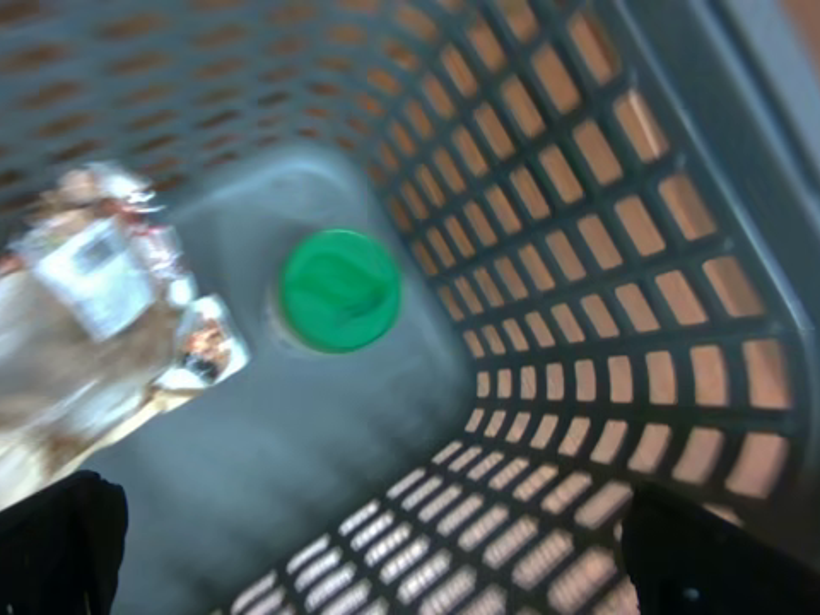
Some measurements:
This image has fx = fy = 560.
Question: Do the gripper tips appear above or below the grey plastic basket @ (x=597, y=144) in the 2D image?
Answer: The gripper tips appear below the grey plastic basket @ (x=597, y=144) in the 2D image.

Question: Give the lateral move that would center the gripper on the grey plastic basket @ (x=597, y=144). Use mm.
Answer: That's 93 mm right.

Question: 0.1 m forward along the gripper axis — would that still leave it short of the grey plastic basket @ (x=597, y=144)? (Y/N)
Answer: Y.

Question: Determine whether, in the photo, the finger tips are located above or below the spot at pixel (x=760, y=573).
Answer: In the photo, the finger tips are above the spot at pixel (x=760, y=573).

